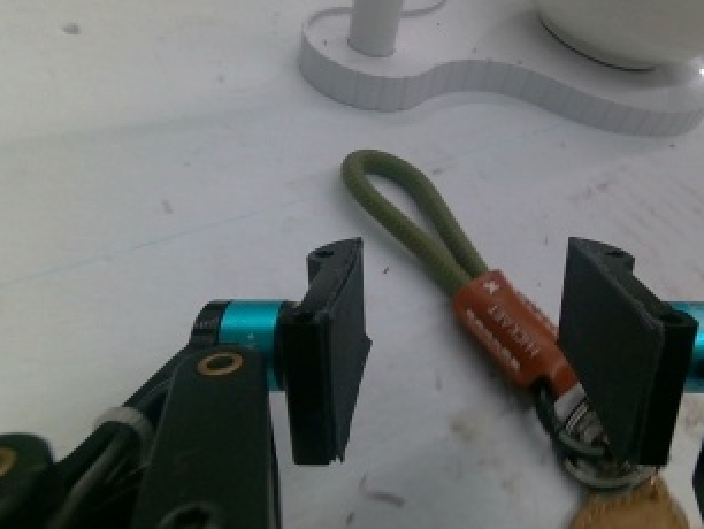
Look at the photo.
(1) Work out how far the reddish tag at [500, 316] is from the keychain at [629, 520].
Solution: Roughly 5.9 centimeters.
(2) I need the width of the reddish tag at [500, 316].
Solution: Close to 1.9 centimeters.
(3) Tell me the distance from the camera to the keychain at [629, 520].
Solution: Estimated at 12.0 centimeters.
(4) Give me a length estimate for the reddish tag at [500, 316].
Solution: It's 4.0 centimeters long.
